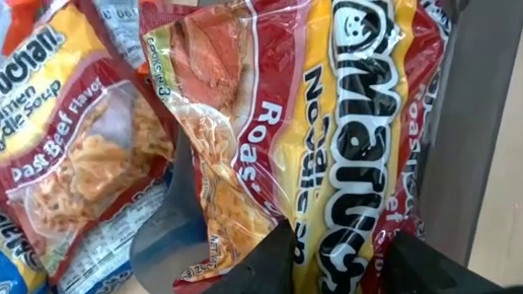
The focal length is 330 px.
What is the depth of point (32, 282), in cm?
20.5
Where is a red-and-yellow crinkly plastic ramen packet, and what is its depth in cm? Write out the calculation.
Location: (76, 151)
Edge pixels: (5, 189), (136, 77)
Span in pixels = sqrt((136 - 5)**2 + (189 - 77)**2) = 172 px
Real span ~ 10.2 cm
Depth = focal length * real span / span in pixels = 330 * 10.2 / 172 = 19.6 cm
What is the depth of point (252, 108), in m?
0.104
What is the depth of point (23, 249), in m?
0.205
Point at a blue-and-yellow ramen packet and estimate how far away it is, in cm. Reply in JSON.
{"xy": [8, 287], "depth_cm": 20.1}
